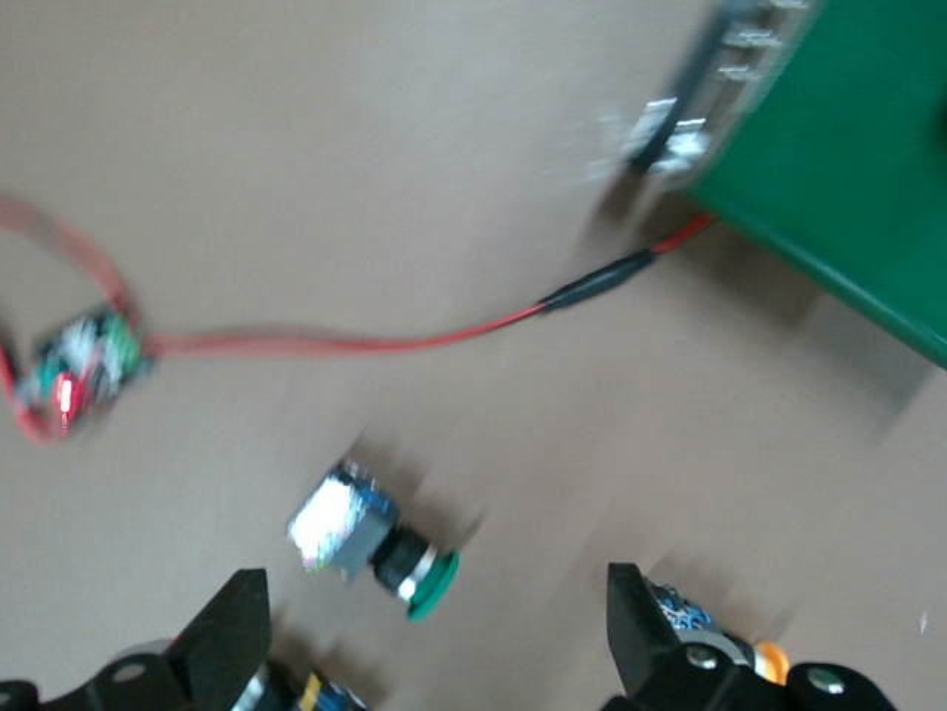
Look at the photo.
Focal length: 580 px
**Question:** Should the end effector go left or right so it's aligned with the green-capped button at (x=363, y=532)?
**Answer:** Left, that's it.

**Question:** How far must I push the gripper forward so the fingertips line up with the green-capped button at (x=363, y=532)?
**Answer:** That'd be 9.8 centimetres.

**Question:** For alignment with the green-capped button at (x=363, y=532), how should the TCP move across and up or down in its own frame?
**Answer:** It's 4.3 centimetres left and 2.5 centimetres down in the gripper's frame.

